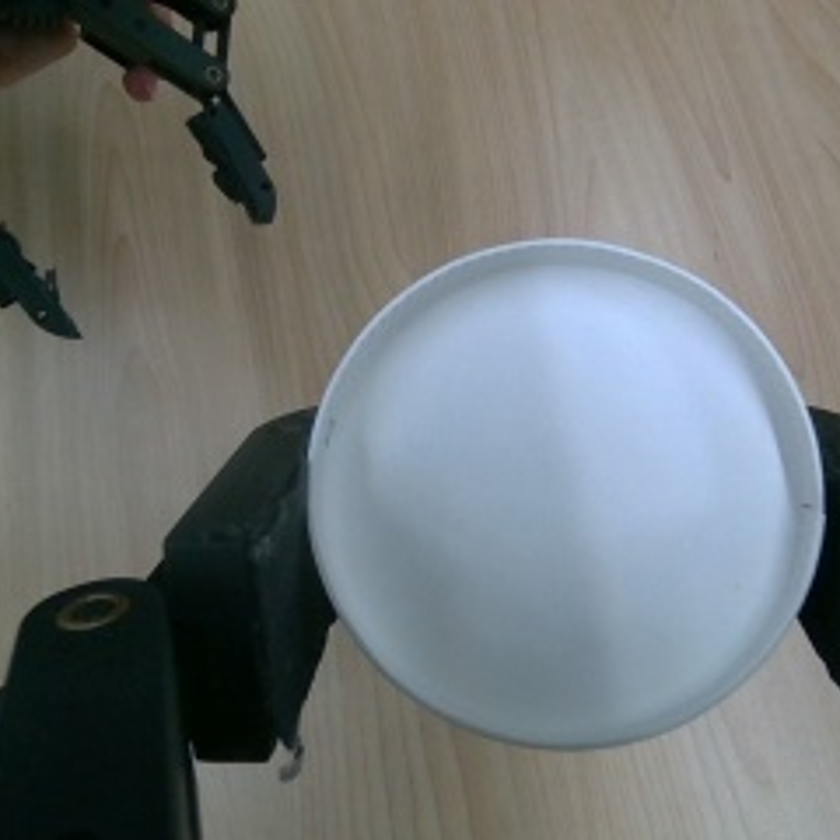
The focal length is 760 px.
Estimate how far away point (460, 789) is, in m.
0.29
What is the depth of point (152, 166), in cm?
37.1
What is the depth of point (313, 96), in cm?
37.5
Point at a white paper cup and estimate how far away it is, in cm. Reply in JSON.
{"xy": [565, 467], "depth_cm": 8.2}
